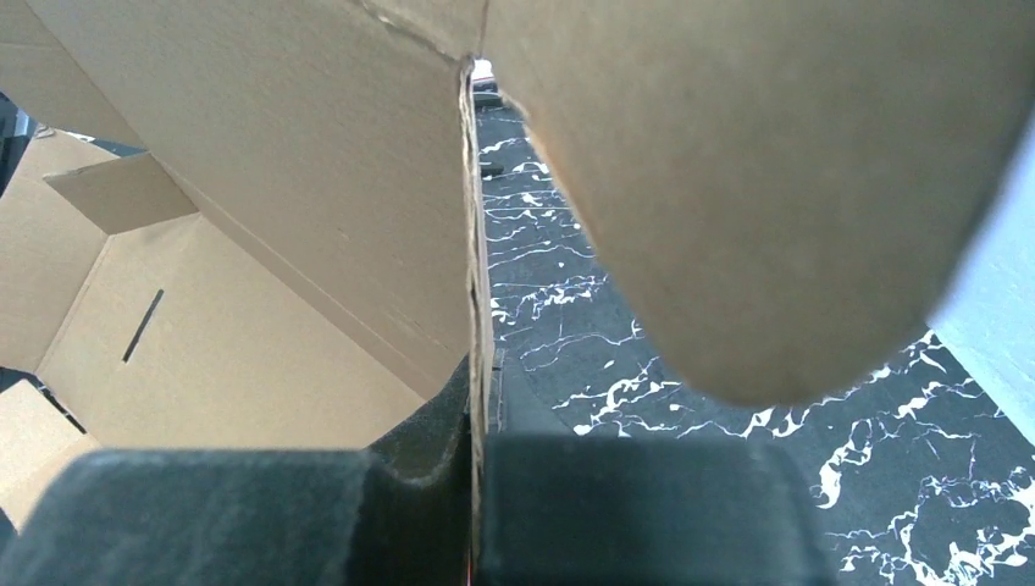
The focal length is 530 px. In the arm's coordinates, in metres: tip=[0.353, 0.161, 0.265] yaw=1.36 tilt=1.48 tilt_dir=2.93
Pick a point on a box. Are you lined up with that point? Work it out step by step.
Box: pixel (245, 283)
Going straight down, the gripper lands at: (475, 534)
Gap right in the image ≈ -0.148 m
Gap up in the image ≈ 0.124 m
Image right, in the arm's axes = (cos(yaw), sin(yaw)) = (cos(1.36), sin(1.36)) = (0.209, 0.978)
Image up, in the arm's axes = (-sin(yaw), cos(yaw)) = (-0.978, 0.209)
Move = gap right · image right + gap up · image up = -0.148 · (0.209, 0.978) + 0.124 · (-0.978, 0.209) = (-0.152, -0.119) m
Target = tip + move = (0.353, 0.161) + (-0.152, -0.119) = (0.201, 0.042) m
Distance to move = √((-0.152)² + (-0.119)²) = 0.193 m
Lined up (within 0.02 m)? 0.193 ≥ 0.02, so no
